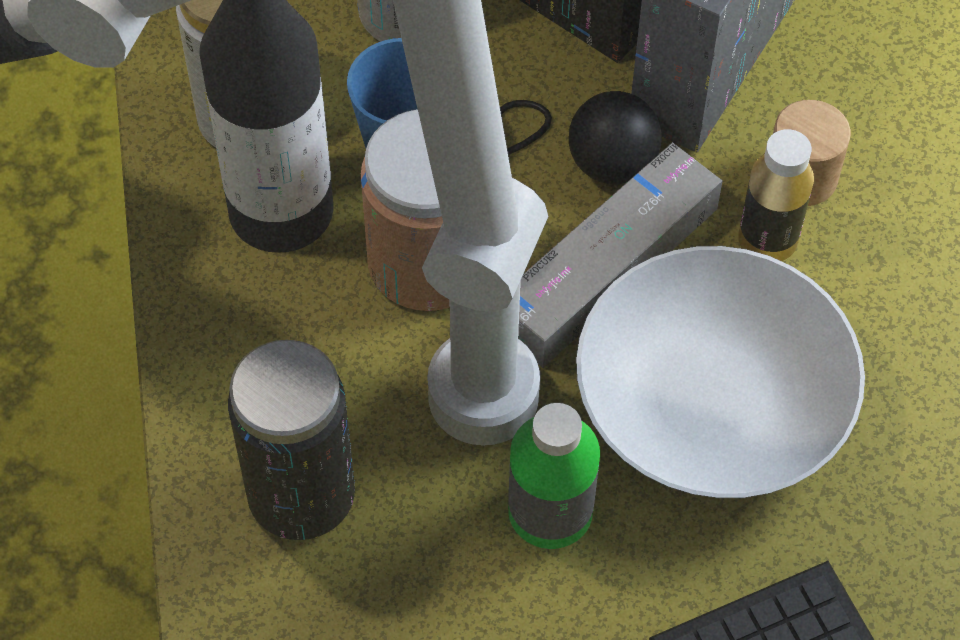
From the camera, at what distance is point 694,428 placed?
1.403m

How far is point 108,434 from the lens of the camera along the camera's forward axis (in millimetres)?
2187

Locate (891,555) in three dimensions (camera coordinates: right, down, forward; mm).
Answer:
(270, 155, 1360)

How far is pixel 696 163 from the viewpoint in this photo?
4.826ft

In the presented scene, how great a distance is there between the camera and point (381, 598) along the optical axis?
52.88 inches

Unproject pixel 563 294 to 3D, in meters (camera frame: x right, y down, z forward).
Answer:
(0.057, -0.017, 1.416)

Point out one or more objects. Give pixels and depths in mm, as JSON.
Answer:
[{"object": "ball", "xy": [614, 136], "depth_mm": 1455}]

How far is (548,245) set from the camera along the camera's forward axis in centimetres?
148.1

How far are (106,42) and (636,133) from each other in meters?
0.478

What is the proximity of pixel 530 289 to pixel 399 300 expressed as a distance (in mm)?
95

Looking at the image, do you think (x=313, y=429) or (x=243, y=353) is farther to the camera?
(x=243, y=353)

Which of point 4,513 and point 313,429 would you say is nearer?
point 313,429

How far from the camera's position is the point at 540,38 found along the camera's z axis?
1576 mm

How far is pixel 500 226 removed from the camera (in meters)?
1.203

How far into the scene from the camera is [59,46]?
1112 millimetres

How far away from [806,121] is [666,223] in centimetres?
12.6

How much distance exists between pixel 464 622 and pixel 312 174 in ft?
1.059

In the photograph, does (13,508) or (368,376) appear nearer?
(368,376)
